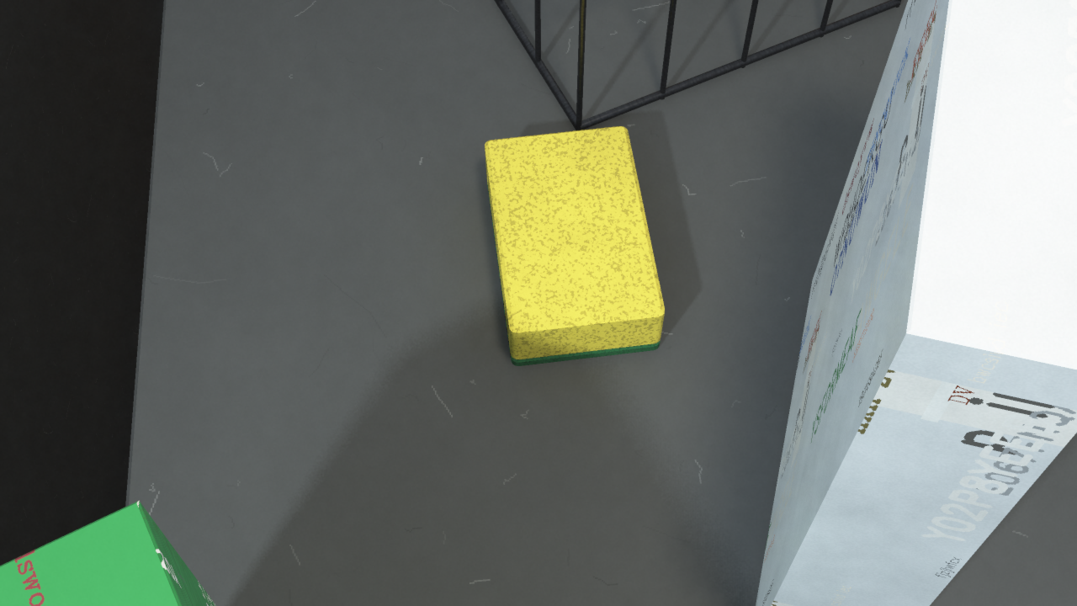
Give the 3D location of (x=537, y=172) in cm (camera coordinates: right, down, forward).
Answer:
(-0.1, -6.6, 64.6)

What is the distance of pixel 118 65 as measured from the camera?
3.970 feet

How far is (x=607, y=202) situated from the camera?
0.636 meters

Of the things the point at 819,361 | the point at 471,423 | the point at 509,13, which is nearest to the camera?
the point at 819,361

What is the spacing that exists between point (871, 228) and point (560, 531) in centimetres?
22.4

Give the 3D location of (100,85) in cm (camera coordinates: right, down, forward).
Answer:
(-38.9, -19.3, 114.7)

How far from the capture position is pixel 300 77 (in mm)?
725

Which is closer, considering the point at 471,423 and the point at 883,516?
the point at 883,516

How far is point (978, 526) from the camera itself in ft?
1.291

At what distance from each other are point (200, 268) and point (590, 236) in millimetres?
202

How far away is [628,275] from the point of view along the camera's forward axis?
0.615 m

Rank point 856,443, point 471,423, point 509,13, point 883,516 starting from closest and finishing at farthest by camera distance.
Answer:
1. point 856,443
2. point 883,516
3. point 471,423
4. point 509,13

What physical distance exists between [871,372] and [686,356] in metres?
0.276

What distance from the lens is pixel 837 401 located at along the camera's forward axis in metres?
0.425

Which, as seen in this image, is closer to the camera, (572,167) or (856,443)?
(856,443)

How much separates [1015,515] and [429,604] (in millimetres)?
270

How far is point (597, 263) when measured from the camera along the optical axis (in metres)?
0.618

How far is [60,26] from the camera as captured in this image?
1.045 m

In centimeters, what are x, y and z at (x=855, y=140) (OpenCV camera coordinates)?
(17.2, -8.8, 70.0)

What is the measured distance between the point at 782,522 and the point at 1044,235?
23.3 centimetres

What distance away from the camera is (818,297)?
1.951ft

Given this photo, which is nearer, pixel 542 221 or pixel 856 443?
pixel 856 443

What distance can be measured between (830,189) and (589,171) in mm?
135
